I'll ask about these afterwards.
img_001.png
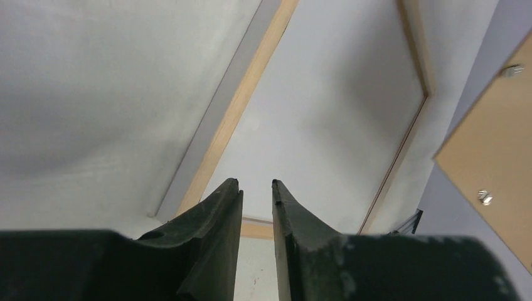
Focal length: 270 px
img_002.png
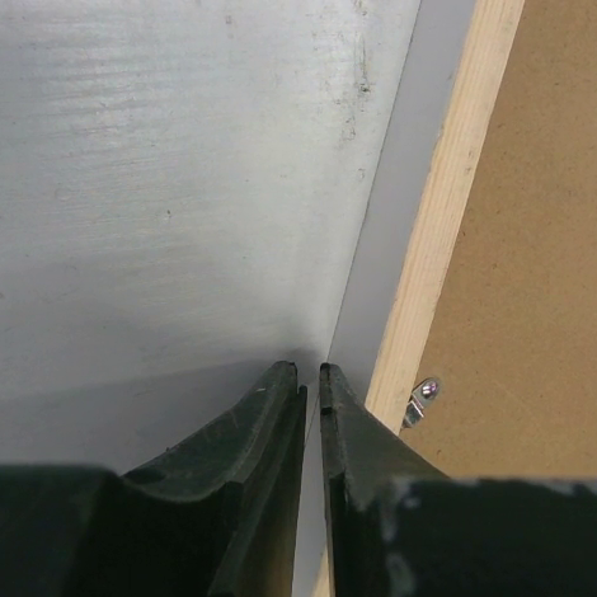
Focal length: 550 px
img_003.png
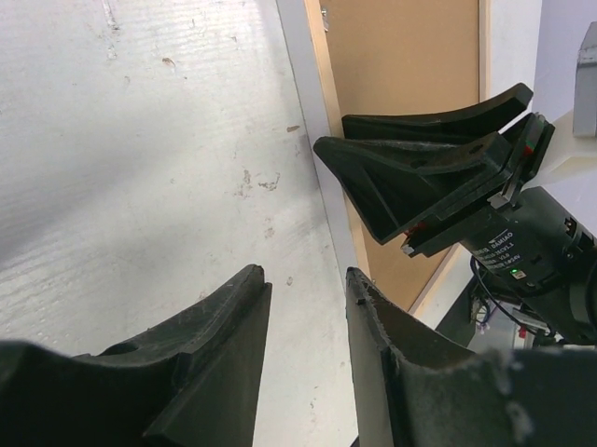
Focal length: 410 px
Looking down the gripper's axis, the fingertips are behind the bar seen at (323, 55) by 6.4 inches.
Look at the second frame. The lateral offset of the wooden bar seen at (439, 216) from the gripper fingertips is 1.3 inches right.
